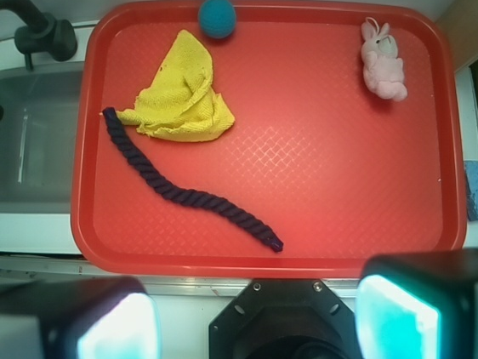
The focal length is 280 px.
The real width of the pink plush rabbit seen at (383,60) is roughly 4 centimeters.
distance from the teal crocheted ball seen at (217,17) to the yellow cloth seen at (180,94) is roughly 9 centimeters
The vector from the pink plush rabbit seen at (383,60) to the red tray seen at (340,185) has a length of 13 centimeters.
